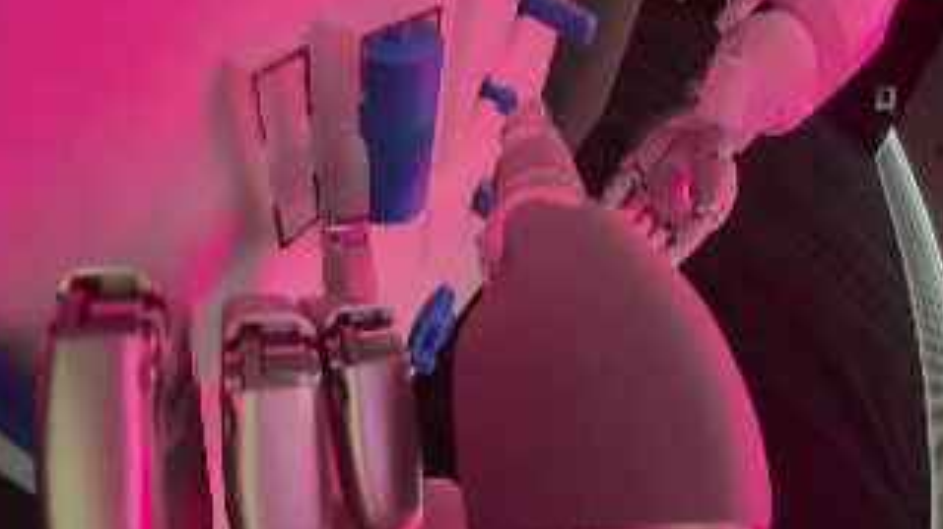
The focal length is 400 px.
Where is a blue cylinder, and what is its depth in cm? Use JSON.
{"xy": [403, 66], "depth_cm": 11.5}
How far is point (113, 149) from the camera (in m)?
0.080
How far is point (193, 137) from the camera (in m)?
0.099
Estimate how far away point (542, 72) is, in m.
0.306
